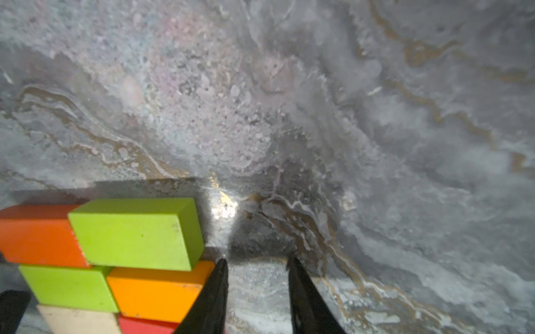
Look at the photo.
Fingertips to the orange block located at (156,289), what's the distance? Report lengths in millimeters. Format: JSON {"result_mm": 55}
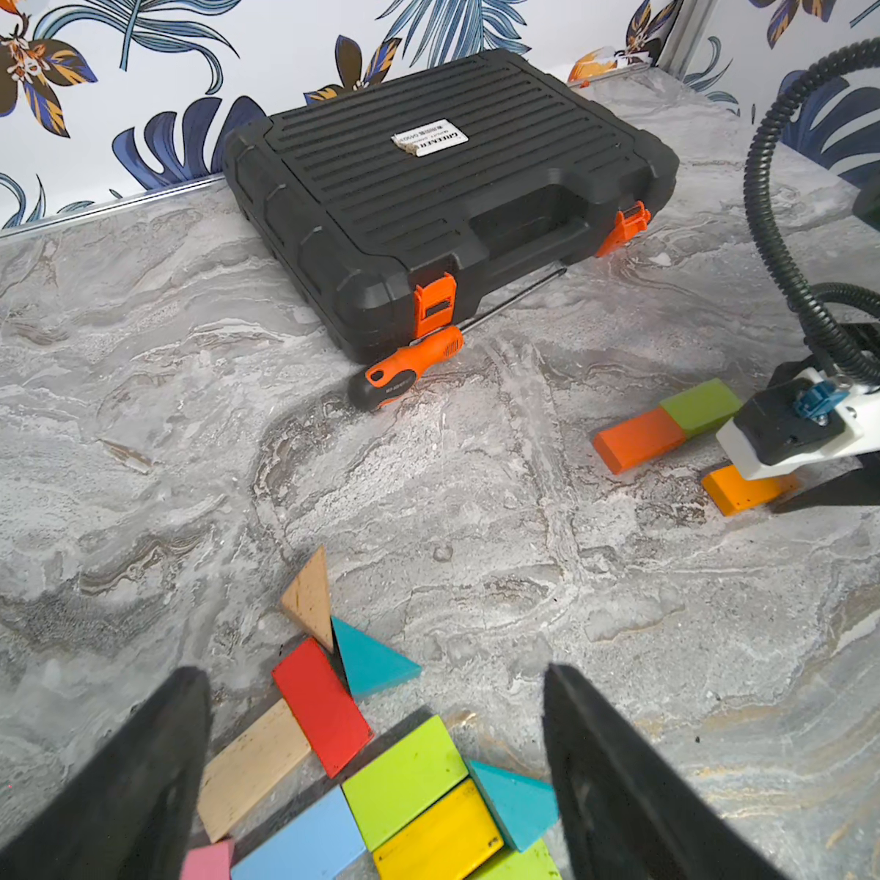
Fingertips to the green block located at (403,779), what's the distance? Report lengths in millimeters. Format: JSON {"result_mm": 204}
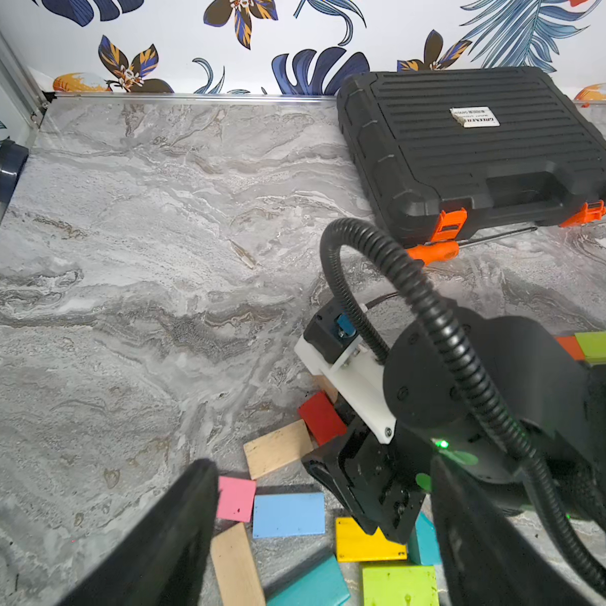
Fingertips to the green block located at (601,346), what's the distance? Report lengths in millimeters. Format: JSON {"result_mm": 441}
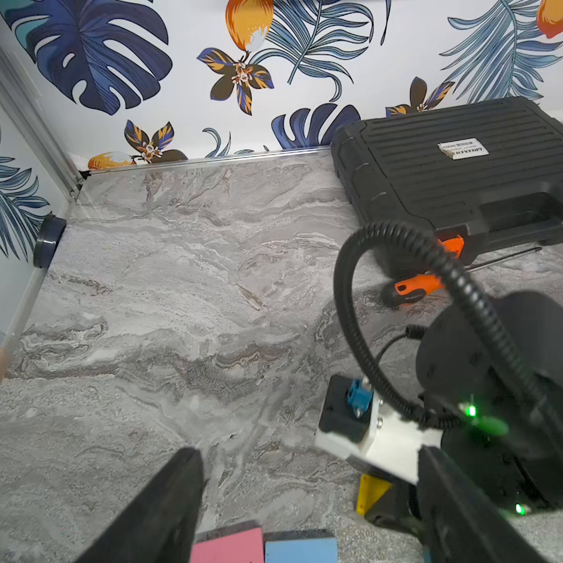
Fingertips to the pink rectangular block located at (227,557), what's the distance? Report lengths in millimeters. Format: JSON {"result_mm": 257}
